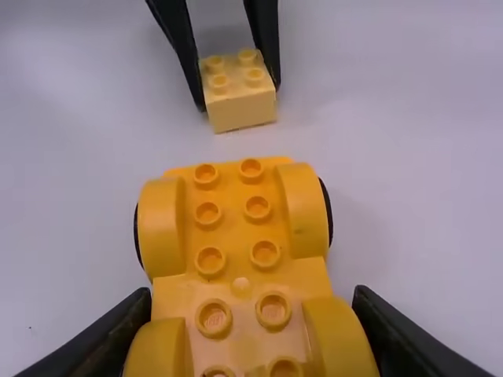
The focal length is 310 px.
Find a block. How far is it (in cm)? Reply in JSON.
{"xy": [238, 86], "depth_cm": 14.0}
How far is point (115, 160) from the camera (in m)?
0.148
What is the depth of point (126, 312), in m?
0.076
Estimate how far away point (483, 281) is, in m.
0.105
